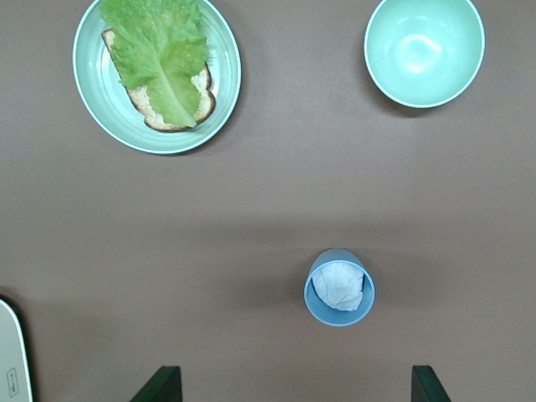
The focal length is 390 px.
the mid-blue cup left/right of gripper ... right
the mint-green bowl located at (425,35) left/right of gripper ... right
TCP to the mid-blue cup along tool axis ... 297 millimetres
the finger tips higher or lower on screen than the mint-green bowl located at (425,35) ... lower
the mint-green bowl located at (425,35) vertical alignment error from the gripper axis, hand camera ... up 267 millimetres
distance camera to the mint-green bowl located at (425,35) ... 471 millimetres
